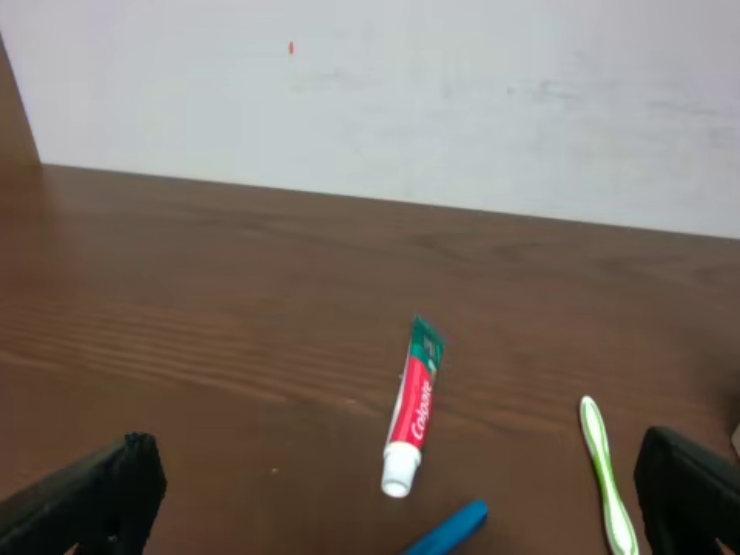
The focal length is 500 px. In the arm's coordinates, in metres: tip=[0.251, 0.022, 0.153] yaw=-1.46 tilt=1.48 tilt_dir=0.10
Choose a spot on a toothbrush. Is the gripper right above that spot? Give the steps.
Toothbrush: pixel (597, 440)
Where the gripper would land: below the image
Offset right in the image: about 0.143 m
Offset up in the image: about 0.147 m
Image right, in the arm's axes = (cos(yaw), sin(yaw)) = (cos(-1.46), sin(-1.46)) = (0.111, -0.994)
Image up, in the arm's axes = (-sin(yaw), cos(yaw)) = (0.994, 0.111)
Move = offset right * image right + offset up * image up = 0.143 * (0.111, -0.994) + 0.147 * (0.994, 0.111) = (0.162, -0.126) m
Goal = tip + move = (0.251, 0.022) + (0.162, -0.126) = (0.413, -0.104) m
Distance to move = sqrt(0.162^2 + (-0.126)^2) = 0.205 m
Lined up (within 0.02 m)? 0.205 >= 0.02, so no
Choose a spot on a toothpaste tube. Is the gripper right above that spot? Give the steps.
Toothpaste tube: pixel (417, 393)
Where the gripper would land: below the image
Offset right in the image: about 0.031 m
Offset up in the image: about 0.168 m
Image right, in the arm's axes = (cos(yaw), sin(yaw)) = (cos(-1.46), sin(-1.46)) = (0.111, -0.994)
Image up, in the arm's axes = (-sin(yaw), cos(yaw)) = (0.994, 0.111)
Move = offset right * image right + offset up * image up = 0.031 * (0.111, -0.994) + 0.168 * (0.994, 0.111) = (0.170, -0.012) m
Goal = tip + move = (0.251, 0.022) + (0.170, -0.012) = (0.421, 0.010) m
Distance to move = sqrt(0.170^2 + (-0.012)^2) = 0.170 m
Lined up (within 0.02 m)? 0.170 >= 0.02, so no
